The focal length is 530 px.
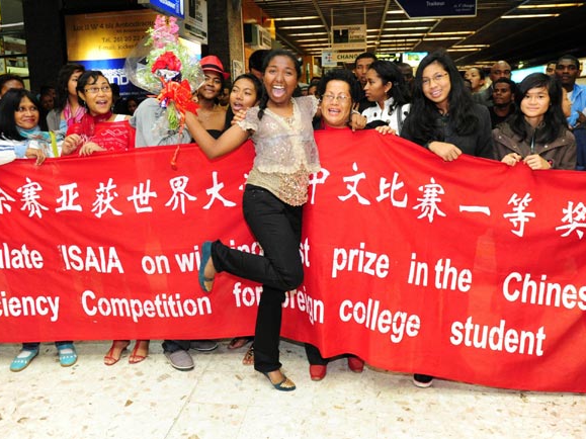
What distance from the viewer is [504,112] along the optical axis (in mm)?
5041

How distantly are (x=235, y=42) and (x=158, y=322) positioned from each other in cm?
804

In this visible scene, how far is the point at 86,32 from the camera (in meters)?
8.43

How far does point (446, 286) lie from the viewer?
2.73m

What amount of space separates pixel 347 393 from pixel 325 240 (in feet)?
2.66

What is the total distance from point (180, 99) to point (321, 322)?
137cm

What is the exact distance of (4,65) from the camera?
10047 mm

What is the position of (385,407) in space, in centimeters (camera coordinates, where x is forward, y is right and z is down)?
(263, 46, 93)

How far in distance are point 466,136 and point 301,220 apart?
3.19 feet

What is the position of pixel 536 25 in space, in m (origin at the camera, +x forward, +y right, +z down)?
(17.60, 8.07, -6.41)

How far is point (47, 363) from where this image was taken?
320 centimetres

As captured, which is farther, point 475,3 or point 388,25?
point 388,25

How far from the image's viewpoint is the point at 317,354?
2961mm

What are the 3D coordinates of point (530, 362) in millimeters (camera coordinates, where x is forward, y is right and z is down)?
(2679, 1197, 721)

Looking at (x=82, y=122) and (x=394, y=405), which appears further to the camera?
(x=82, y=122)

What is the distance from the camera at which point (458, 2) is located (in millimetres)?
11159

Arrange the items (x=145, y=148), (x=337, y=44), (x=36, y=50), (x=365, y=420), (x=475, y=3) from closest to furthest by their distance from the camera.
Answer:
(x=365, y=420) < (x=145, y=148) < (x=36, y=50) < (x=475, y=3) < (x=337, y=44)

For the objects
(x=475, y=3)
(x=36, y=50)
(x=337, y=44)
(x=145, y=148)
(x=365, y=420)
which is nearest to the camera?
(x=365, y=420)

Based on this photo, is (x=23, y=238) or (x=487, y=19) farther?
(x=487, y=19)

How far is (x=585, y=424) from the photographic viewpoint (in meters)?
2.46

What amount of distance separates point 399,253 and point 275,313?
0.72 m

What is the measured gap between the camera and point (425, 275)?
9.04 feet

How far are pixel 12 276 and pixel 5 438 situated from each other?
104 cm
